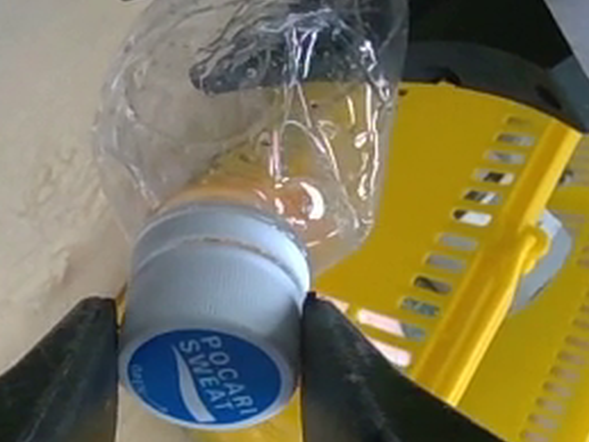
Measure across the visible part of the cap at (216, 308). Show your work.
Real size ~ 3.7 cm
Endpoints: (197, 426), (233, 205)
Size in pixels = sqrt((233 - 197)**2 + (426 - 205)**2) = 224 px
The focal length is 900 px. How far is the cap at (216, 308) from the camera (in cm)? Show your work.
Distance = focal length * real size / size in pixels = 900 * 3.7 / 224 = 14.9 cm
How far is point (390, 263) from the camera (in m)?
0.499
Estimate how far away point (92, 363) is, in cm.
11.5
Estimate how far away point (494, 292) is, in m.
0.443
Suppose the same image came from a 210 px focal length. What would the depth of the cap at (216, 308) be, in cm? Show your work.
Distance = focal length * real size / size in pixels = 210 * 3.7 / 224 = 3.5 cm
